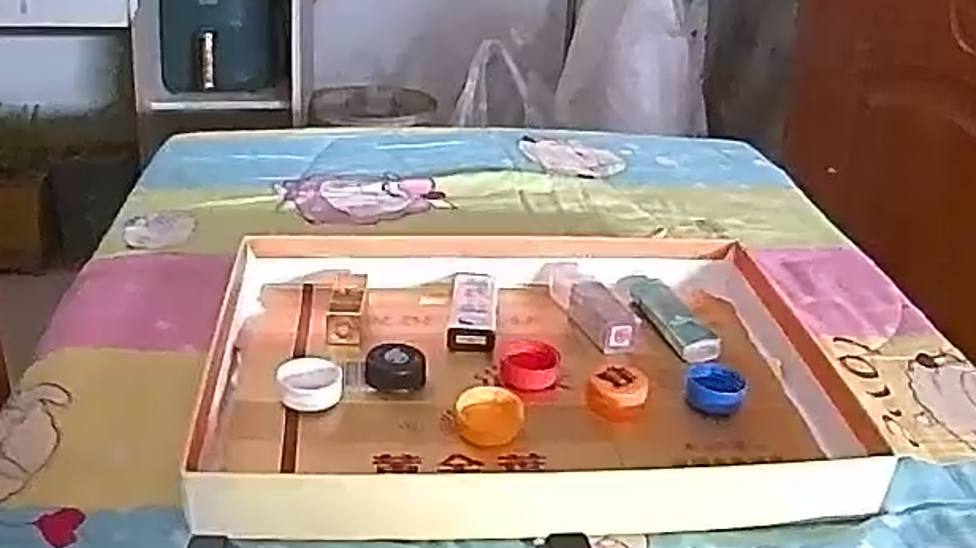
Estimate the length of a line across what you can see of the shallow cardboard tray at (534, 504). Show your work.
Physical size ≈ 31.4 cm
Edge pixels: (202, 388), (850, 388)
Apparent size = 850 − 202 = 648 px
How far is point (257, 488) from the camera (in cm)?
36.8
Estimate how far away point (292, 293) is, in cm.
56.6
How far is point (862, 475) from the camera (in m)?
0.38
